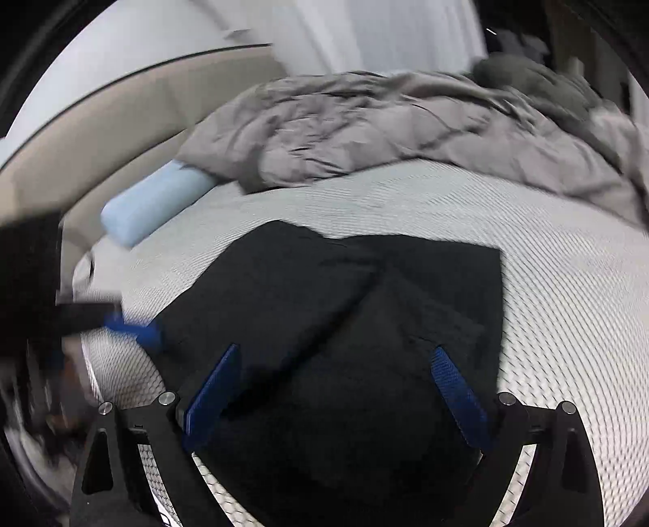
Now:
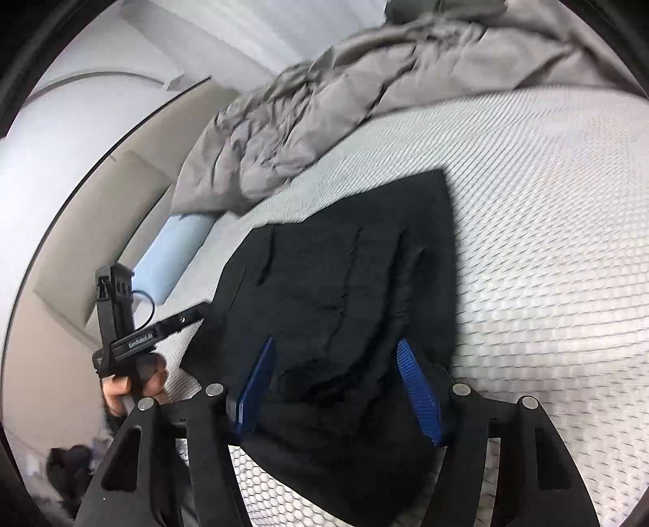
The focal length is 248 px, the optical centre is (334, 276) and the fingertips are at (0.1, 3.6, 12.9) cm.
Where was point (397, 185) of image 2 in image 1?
[451, 248]
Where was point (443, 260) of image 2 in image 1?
[490, 341]
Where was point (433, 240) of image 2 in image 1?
[481, 321]
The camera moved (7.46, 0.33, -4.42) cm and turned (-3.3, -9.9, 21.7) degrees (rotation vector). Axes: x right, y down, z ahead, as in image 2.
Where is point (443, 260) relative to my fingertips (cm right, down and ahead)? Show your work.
In image 1: (490, 341)
Lens distortion: too large to triangulate
Estimated depth ≈ 18.6 cm
Right of the camera ≈ 8.8 cm
Down from the camera ≈ -1.3 cm
Offset = (right, down, depth) − fingertips = (8.8, -1.3, 18.6) − (0.1, 3.6, 12.9) = (8.7, -4.9, 5.7) cm
Between the fingers? no
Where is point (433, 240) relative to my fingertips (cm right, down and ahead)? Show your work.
In image 1: (481, 321)
Lens distortion: too large to triangulate
Estimated depth ≈ 20.0 cm
Right of the camera ≈ 8.5 cm
Down from the camera ≈ -3.1 cm
Offset = (right, down, depth) − fingertips = (8.5, -3.1, 20.0) − (0.1, 3.6, 12.9) = (8.4, -6.7, 7.1) cm
Between the fingers? no
